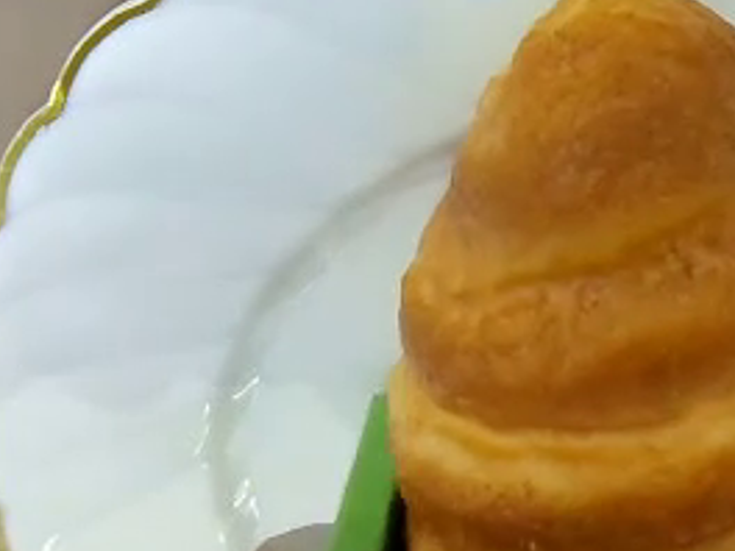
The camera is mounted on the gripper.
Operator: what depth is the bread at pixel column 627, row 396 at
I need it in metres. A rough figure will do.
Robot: 0.10 m
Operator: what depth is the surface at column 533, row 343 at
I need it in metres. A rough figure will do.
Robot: 0.10 m
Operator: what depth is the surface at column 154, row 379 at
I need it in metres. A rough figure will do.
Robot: 0.14 m
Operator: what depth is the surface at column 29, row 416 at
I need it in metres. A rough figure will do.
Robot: 0.15 m
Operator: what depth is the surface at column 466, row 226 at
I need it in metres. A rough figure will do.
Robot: 0.10 m
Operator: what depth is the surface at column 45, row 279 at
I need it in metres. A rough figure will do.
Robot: 0.13 m
